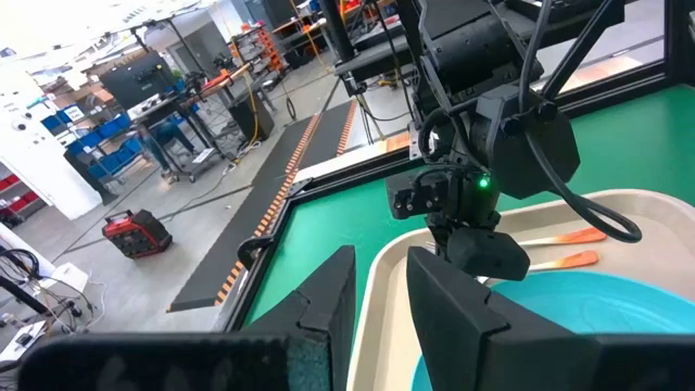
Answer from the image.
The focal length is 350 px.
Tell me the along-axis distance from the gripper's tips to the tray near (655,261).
9.4 inches
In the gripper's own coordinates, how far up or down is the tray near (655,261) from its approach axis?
5.4 inches down
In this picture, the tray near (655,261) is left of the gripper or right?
right
